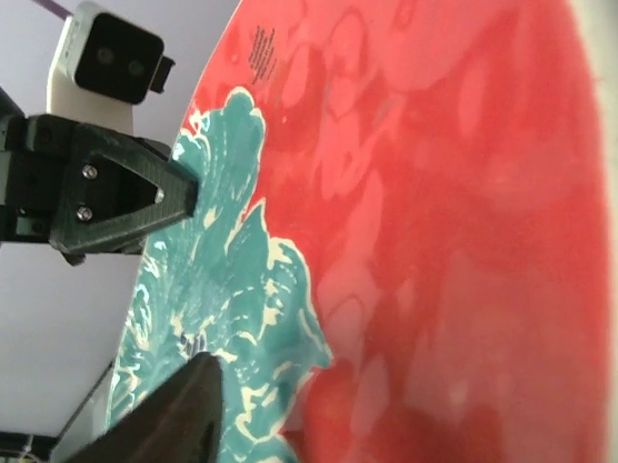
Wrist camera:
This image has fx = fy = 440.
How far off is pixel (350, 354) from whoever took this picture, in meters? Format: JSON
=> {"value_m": 0.082}
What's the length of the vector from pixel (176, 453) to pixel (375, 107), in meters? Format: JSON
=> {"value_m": 0.076}
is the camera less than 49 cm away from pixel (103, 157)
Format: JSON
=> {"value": true}
